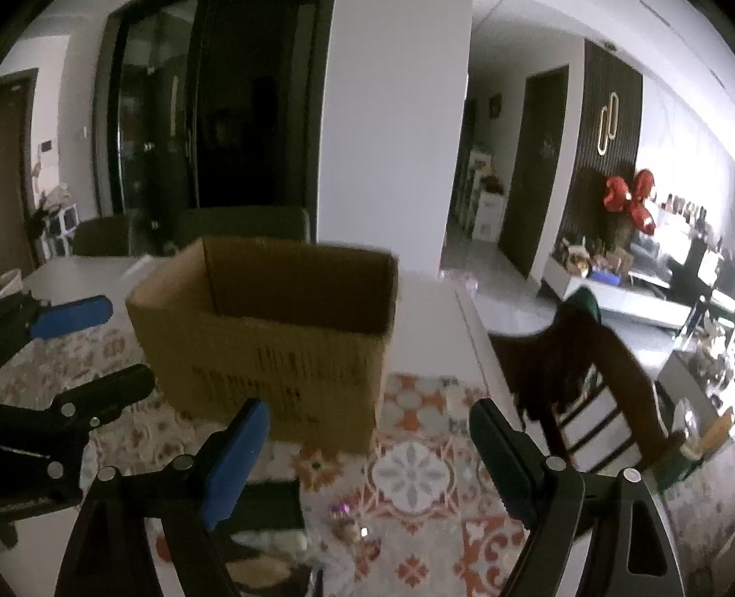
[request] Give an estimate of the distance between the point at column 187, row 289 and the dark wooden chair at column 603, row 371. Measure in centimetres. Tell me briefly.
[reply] 59.7cm or so.
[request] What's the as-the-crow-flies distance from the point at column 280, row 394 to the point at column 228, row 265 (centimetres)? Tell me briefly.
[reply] Best guess: 18.7cm.
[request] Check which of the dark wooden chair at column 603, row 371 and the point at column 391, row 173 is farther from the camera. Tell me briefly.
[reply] It's the point at column 391, row 173.
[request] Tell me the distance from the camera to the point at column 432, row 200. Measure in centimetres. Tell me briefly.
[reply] 128.5cm or so.
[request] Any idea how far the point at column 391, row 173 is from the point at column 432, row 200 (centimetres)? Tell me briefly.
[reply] I get 22.4cm.
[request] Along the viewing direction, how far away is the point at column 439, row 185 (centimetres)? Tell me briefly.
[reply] 124.7cm.
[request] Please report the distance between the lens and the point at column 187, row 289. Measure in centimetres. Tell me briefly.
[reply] It's roughly 29.9cm from the lens.
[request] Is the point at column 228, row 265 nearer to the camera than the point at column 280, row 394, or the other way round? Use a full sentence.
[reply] It looks like the point at column 280, row 394 is nearer.
